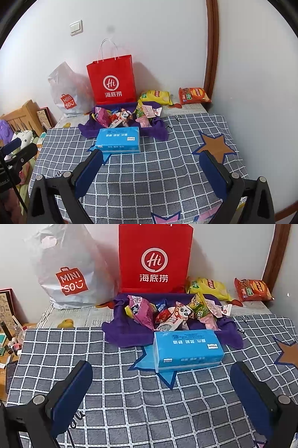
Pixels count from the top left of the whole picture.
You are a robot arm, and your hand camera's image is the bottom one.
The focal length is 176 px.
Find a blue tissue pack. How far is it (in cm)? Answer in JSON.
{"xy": [187, 350], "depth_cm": 38.0}
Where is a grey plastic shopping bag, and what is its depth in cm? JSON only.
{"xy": [67, 267], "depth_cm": 45.7}
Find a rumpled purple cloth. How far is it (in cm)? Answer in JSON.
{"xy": [124, 335], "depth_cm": 42.9}
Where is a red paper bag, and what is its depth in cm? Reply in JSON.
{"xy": [156, 258], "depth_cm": 54.0}
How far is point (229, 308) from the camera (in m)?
0.526
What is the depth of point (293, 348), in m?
0.463
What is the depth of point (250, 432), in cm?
27.0
